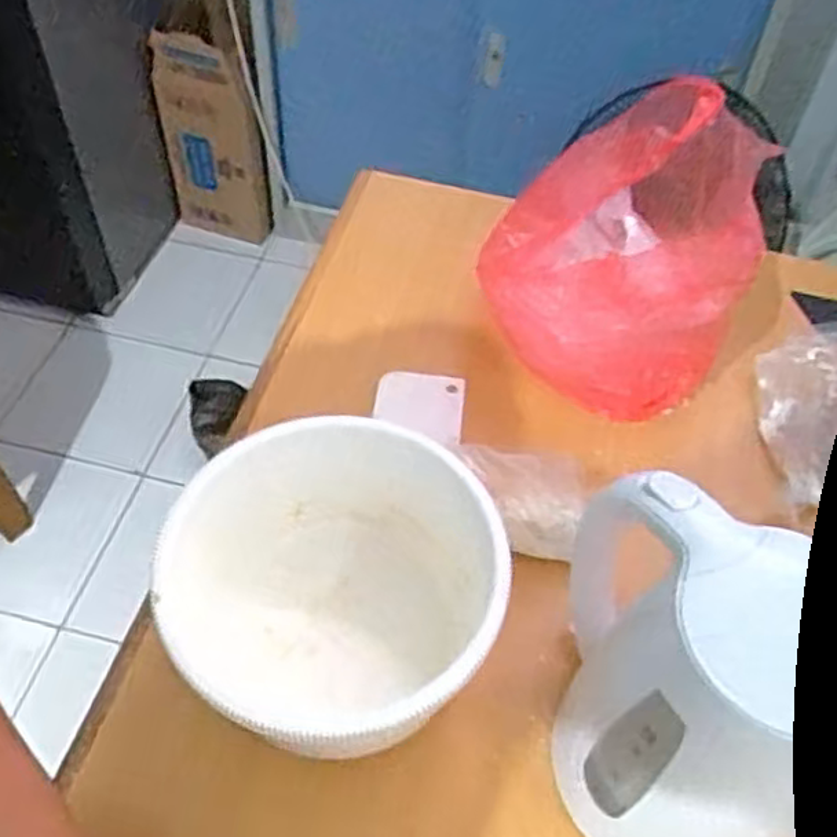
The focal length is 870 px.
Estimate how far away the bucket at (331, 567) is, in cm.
56.6
